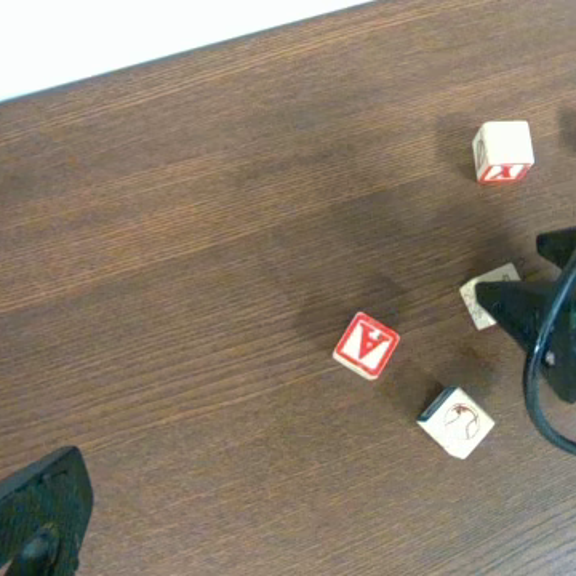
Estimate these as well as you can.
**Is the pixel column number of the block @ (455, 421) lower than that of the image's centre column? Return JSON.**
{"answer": "no"}

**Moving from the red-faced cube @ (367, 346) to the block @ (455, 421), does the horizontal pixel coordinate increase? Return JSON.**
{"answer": "yes"}

